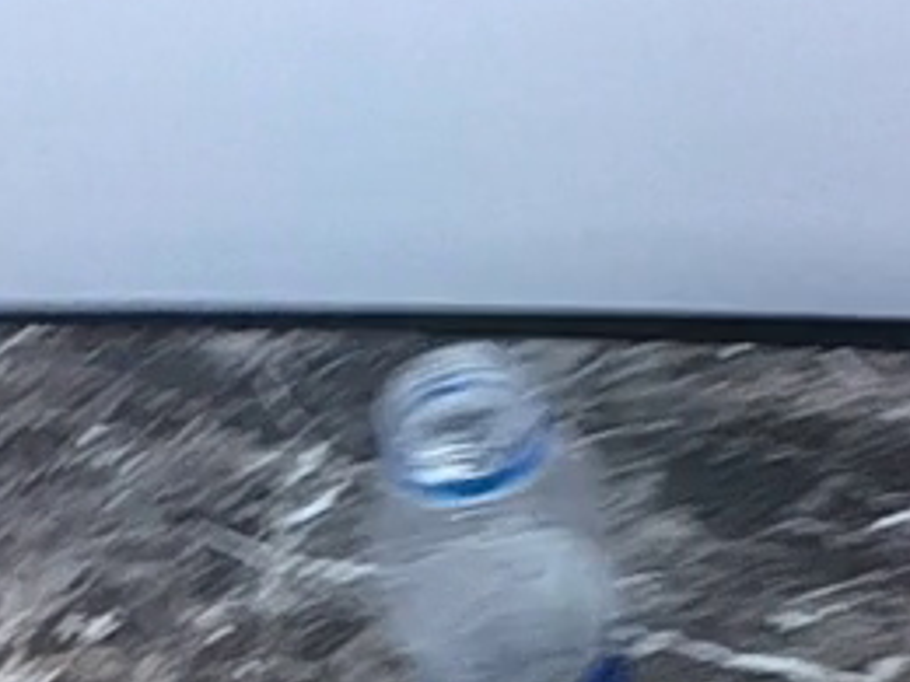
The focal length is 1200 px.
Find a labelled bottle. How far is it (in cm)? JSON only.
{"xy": [498, 578], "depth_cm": 26.4}
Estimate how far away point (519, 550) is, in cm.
25.9
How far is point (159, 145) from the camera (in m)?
0.536
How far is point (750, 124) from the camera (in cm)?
50.1
